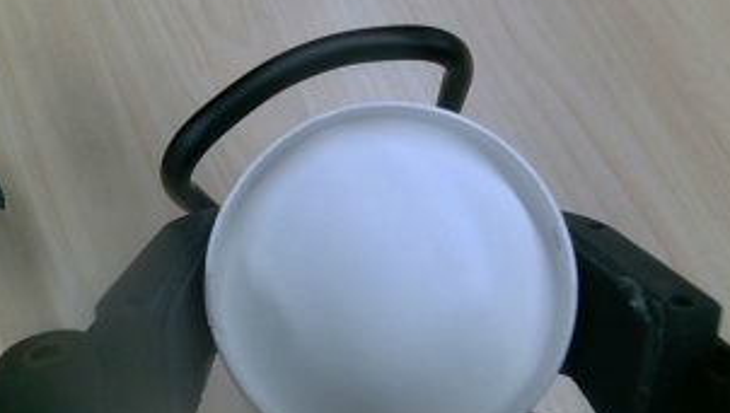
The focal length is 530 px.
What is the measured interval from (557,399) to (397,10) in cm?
17.9

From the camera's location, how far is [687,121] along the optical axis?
0.232 metres

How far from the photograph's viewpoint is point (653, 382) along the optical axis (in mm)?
71

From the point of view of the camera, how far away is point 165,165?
10.1 cm

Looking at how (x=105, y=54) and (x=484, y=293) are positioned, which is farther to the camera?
(x=105, y=54)

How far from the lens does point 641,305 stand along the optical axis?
7.3 centimetres

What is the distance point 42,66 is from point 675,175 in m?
0.286

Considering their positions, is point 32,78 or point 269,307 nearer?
point 269,307

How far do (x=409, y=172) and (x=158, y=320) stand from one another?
0.139 feet

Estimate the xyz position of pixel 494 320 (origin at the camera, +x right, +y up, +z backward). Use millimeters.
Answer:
(19, -17, -80)

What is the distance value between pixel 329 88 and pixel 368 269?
166mm

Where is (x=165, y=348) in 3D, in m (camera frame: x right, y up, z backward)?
(-0.026, -0.019, -0.066)

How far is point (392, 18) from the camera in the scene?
0.241m

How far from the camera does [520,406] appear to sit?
0.078 m

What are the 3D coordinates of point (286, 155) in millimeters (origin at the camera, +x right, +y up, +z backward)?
(-12, 8, -82)

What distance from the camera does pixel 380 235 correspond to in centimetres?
8.2

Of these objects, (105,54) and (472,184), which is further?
(105,54)

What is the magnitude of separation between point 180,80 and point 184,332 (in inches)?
7.41

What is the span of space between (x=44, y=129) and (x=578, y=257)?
235 mm

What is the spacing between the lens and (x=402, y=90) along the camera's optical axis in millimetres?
234

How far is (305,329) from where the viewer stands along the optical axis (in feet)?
0.259
